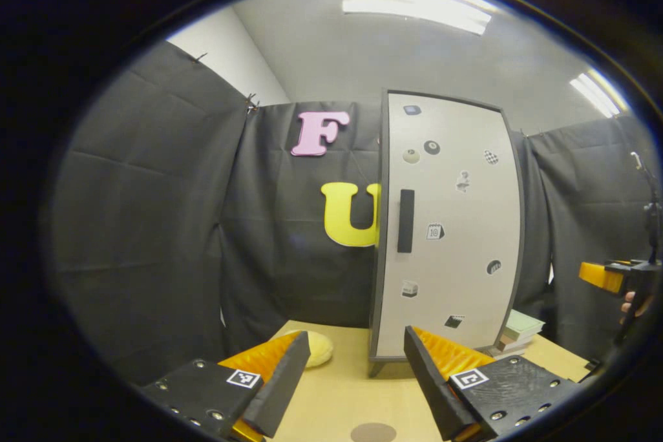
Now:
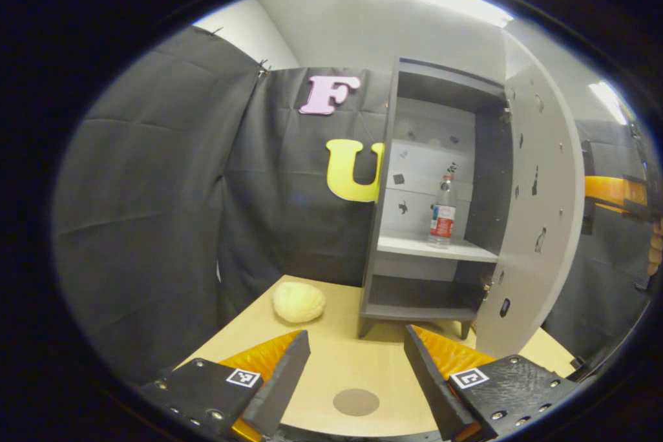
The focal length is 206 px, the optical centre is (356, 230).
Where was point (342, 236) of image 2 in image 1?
[345, 281]
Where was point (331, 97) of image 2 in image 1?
[321, 136]
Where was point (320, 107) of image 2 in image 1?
[312, 148]
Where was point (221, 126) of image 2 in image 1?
[214, 171]
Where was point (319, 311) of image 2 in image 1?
[327, 356]
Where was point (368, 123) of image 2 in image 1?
[360, 162]
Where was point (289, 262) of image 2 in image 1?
[292, 308]
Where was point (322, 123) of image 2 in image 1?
[315, 165]
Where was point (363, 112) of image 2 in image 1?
[355, 151]
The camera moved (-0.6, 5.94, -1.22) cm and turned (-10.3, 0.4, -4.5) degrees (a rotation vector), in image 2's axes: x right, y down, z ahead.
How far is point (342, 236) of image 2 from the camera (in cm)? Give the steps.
In image 1: (345, 281)
Lens distortion: too large to triangulate
Depth ≈ 91.4 cm
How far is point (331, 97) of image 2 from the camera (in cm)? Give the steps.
In image 1: (321, 136)
Lens distortion: too large to triangulate
Depth ≈ 90.8 cm
